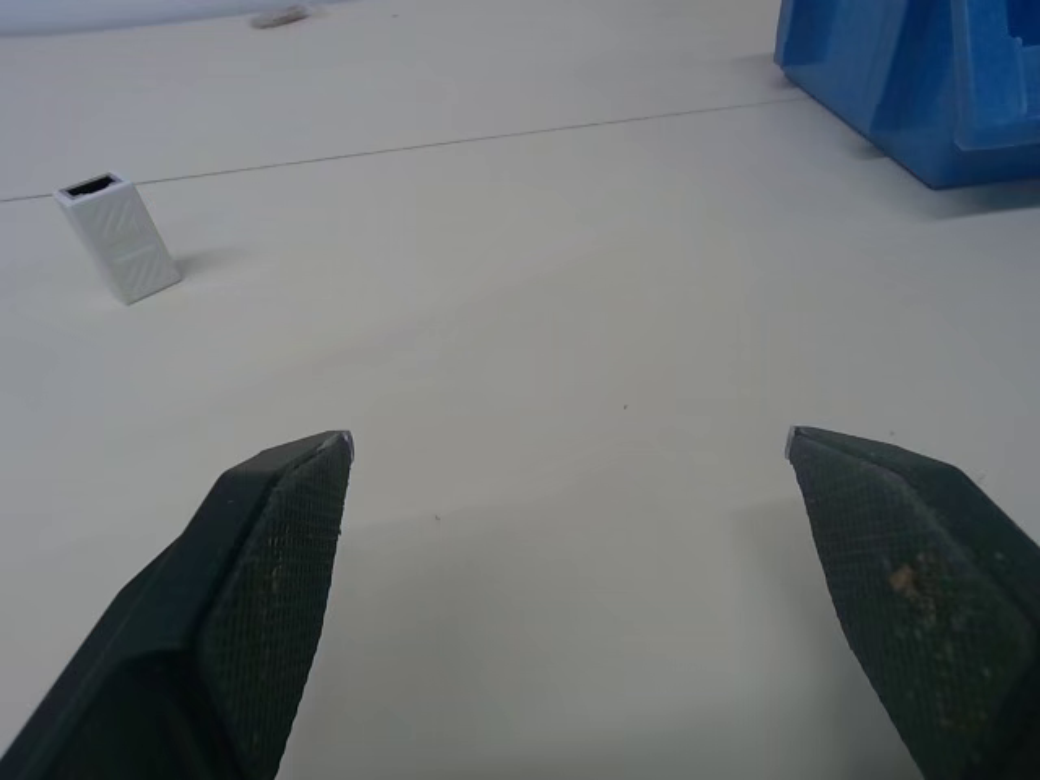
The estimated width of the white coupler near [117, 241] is 2.1 centimeters.
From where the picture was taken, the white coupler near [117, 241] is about 19.6 centimeters away.
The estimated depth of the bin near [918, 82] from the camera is 20.7 centimeters.
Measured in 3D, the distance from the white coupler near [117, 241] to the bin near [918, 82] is 26.1 centimeters.
